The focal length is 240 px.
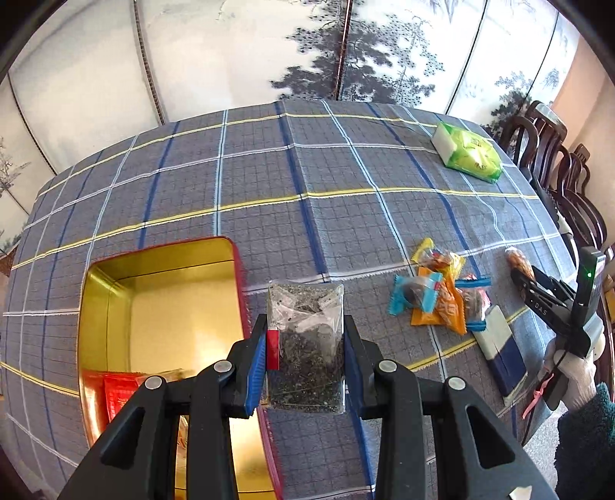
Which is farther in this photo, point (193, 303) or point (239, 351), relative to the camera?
point (193, 303)

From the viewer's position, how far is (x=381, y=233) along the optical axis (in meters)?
0.265

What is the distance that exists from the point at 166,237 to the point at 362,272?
0.749 feet

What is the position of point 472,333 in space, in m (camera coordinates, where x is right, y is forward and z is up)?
(0.189, 0.212, -0.081)

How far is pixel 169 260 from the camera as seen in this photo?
208mm

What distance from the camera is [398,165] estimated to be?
32.9cm

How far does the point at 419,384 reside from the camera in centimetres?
6.8

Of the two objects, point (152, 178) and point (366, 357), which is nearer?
point (366, 357)

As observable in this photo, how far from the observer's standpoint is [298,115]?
382 mm

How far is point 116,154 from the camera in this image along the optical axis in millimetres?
330

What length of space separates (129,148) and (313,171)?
38.0 cm

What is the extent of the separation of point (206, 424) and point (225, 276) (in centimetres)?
18.9

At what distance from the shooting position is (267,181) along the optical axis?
0.960 feet

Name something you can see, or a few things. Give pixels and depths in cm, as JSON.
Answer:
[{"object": "dark-speckled packet", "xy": [305, 342], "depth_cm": 10.0}]

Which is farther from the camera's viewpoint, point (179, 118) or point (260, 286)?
point (179, 118)

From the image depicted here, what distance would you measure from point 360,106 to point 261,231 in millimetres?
381

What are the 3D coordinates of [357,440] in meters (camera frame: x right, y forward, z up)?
(0.045, 0.162, -0.159)

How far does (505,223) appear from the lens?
0.980 feet
